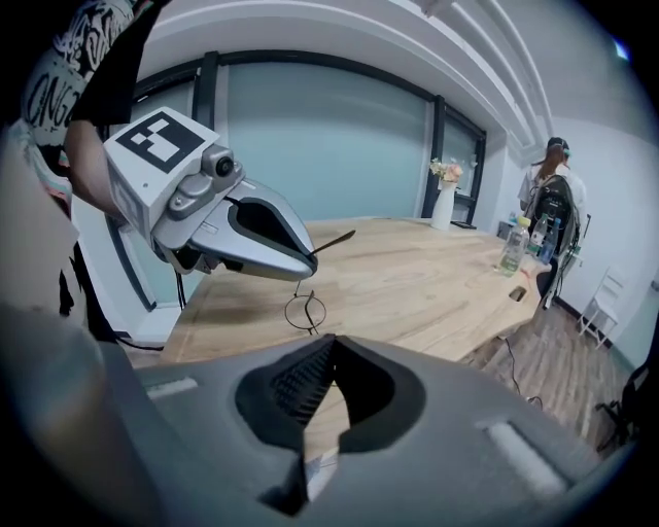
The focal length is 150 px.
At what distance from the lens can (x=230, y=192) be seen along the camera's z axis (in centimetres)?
12.3

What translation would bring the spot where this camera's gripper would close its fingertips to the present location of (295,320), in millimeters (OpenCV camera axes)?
(-48, 34, 111)

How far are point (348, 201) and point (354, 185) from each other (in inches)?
4.81

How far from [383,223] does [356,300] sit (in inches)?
22.23

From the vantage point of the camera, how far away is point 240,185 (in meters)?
0.133

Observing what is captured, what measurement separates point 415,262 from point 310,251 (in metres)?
0.338

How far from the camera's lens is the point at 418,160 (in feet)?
3.578

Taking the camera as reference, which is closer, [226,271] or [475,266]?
[226,271]

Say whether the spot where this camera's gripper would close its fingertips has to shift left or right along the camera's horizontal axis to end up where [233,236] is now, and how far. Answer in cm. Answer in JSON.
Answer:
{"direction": "left", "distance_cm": 6.9}

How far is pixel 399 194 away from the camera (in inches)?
47.07

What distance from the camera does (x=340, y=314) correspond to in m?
0.233

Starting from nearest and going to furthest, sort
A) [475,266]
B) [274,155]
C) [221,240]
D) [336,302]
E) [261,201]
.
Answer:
[221,240], [261,201], [336,302], [475,266], [274,155]

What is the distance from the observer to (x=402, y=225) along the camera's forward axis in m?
0.708

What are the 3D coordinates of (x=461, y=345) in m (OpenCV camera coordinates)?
(0.187, 0.121, 0.170)

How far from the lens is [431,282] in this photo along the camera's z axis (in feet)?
1.003

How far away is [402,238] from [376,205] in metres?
0.745

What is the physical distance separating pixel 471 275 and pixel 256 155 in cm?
117.1

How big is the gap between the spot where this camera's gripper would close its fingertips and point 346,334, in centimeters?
11.0

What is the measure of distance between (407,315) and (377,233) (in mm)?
416

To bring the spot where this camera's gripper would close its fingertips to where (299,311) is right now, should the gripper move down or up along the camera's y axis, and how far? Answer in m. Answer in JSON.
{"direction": "down", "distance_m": 0.025}

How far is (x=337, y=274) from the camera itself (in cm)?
33.1

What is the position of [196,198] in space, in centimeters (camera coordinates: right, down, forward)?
(-10.6, -4.9, 9.3)

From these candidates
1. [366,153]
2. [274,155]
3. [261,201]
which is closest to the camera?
[261,201]

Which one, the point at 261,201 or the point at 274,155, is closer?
the point at 261,201

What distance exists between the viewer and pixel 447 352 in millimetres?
165

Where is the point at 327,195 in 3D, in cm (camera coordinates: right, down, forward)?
(-2.9, -46.9, 104.6)

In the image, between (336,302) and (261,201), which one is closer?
(261,201)
